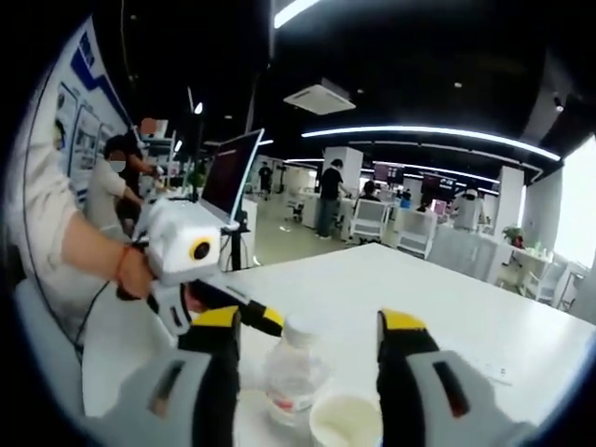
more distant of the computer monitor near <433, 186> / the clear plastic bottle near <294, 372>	The computer monitor.
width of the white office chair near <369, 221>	0.50 metres.
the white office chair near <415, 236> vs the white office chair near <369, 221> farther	The white office chair near <369, 221>.
